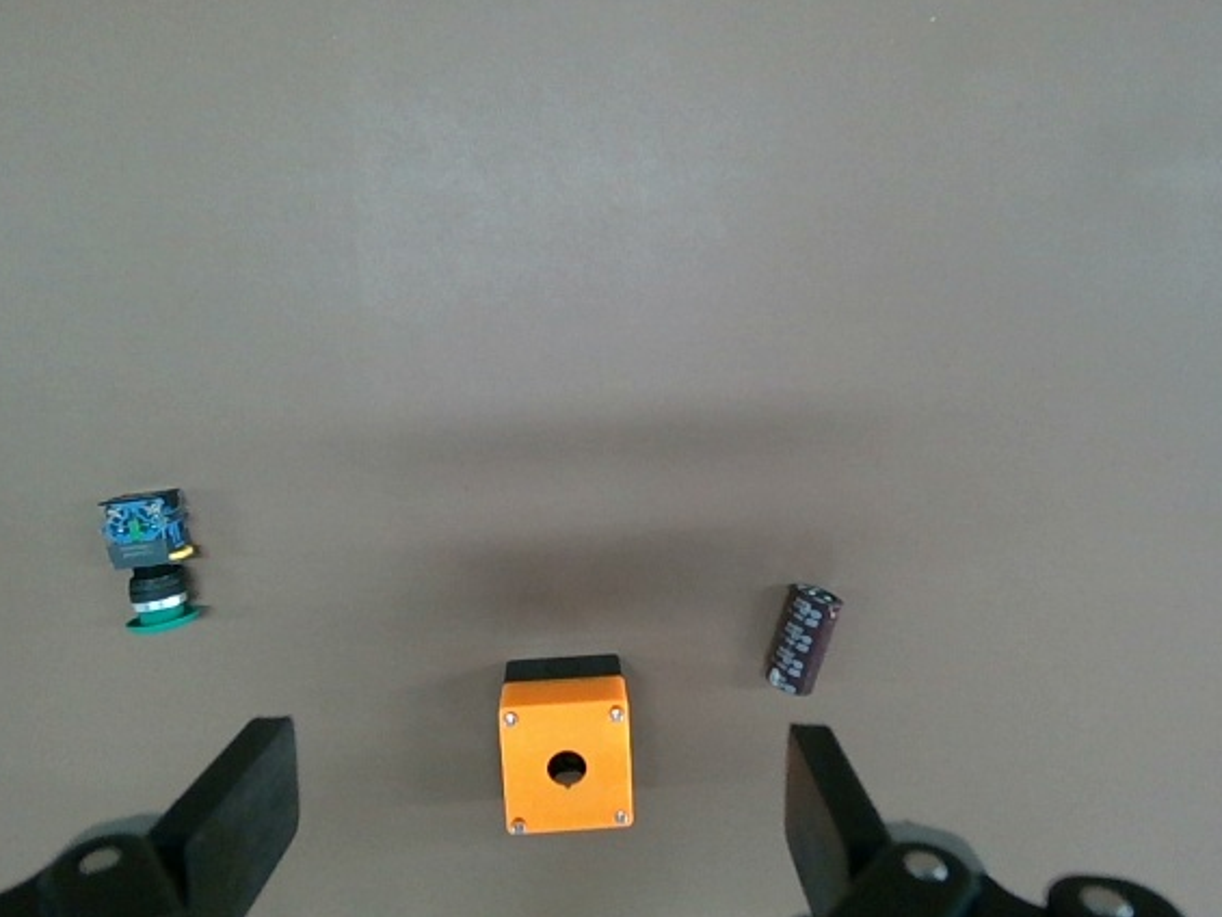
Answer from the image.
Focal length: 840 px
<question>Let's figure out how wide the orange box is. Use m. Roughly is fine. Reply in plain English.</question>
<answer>Width-wise, the orange box comes in at 0.07 meters.</answer>
